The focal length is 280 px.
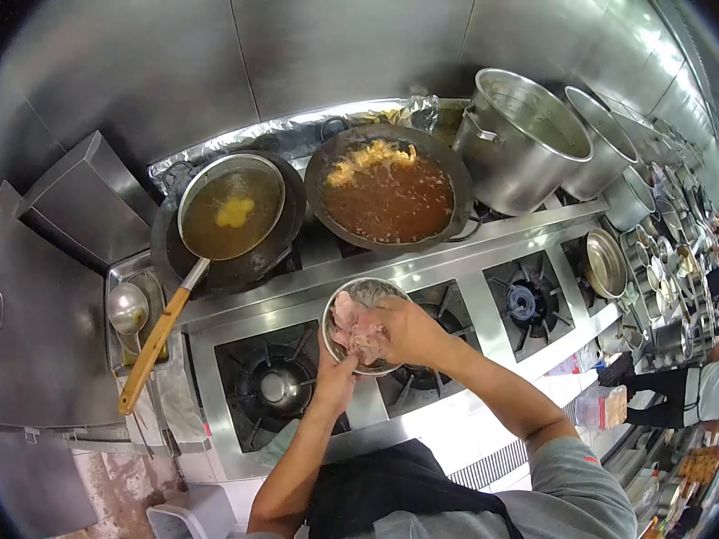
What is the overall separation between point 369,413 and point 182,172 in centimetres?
82.6

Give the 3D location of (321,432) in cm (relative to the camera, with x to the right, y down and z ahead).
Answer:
(-5.7, 24.4, 35.9)

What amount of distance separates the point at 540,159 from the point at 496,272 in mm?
378

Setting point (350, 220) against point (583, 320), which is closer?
point (350, 220)

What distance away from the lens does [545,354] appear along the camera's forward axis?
27.54 inches

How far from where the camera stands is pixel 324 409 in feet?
1.19

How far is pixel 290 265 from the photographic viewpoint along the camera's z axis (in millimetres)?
649

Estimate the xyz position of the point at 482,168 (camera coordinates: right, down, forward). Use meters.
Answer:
(0.338, -0.284, 0.676)

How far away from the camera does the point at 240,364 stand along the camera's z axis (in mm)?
661

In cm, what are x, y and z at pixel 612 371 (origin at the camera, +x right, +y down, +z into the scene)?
(203.6, 78.7, 138.8)

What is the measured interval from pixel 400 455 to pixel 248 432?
39.7 centimetres

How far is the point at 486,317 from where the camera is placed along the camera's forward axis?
0.74 metres

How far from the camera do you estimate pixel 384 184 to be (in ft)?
2.19

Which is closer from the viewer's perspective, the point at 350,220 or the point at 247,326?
the point at 350,220

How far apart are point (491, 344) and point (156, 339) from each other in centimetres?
82.3

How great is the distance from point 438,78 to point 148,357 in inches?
40.73

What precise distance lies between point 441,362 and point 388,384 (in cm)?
36.1

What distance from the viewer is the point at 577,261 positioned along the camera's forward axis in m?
0.81

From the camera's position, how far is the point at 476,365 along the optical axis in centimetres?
33.6

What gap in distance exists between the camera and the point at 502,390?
319 mm
